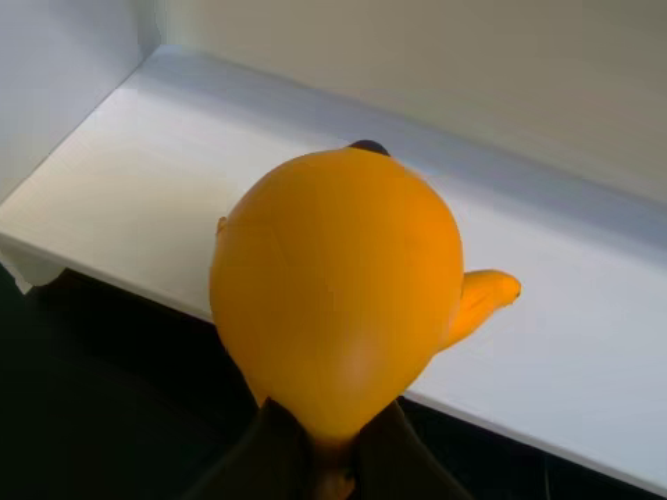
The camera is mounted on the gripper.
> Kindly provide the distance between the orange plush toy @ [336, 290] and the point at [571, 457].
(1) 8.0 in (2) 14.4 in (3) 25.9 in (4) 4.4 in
(1)
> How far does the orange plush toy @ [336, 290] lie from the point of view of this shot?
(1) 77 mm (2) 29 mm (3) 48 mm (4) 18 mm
(1)
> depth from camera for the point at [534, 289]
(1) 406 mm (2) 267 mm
(2)
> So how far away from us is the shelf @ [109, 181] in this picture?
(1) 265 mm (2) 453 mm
(1)
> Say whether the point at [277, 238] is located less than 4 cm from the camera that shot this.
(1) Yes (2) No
(2)
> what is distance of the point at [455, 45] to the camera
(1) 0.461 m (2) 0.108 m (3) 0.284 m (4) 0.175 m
(3)
